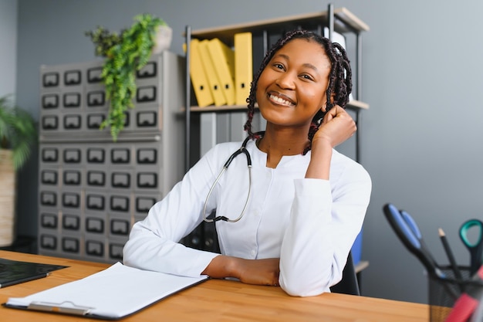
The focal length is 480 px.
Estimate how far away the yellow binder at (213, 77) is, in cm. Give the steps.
Edges: (201, 41), (221, 106)
True size across the view ~ 37.2 cm
Apparent size = sqrt((221 - 201)**2 + (106 - 41)**2) = 68 px
Depth = focal length * true size / apparent size = 480 * 37.2 / 68 = 262.6 cm
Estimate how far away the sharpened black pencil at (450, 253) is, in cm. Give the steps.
Edges: (438, 228), (460, 279)
True size across the view ~ 7.1 cm
Apparent size = sqrt((460 - 438)**2 + (279 - 228)**2) = 56 px
Depth = focal length * true size / apparent size = 480 * 7.1 / 56 = 60.9 cm
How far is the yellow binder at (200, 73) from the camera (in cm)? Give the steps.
Edges: (190, 40), (206, 106)
True size across the view ~ 37.8 cm
Apparent size = sqrt((206 - 190)**2 + (106 - 40)**2) = 68 px
Depth = focal length * true size / apparent size = 480 * 37.8 / 68 = 266.8 cm
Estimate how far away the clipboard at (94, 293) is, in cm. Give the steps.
Edges: (5, 305), (206, 277)
True size across the view ~ 36.7 cm
Apparent size = sqrt((206 - 5)**2 + (305 - 277)**2) = 203 px
Depth = focal length * true size / apparent size = 480 * 36.7 / 203 = 86.8 cm
